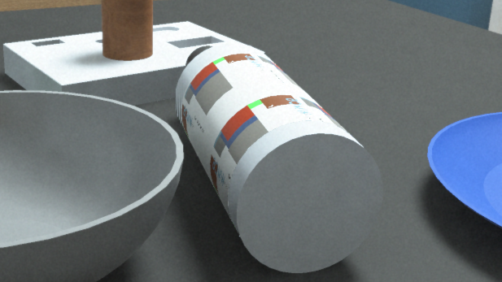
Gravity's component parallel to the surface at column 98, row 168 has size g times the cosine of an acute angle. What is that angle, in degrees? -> 40 degrees.
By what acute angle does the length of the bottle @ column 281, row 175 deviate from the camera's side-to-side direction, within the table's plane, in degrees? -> 74 degrees.
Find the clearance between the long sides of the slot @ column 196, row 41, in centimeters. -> 2.2 centimeters.
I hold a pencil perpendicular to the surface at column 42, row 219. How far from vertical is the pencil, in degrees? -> 6 degrees.
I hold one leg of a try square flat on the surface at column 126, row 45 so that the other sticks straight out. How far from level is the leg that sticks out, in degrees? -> 0 degrees.
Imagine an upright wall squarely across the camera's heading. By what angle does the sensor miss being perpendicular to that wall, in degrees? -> 67 degrees.
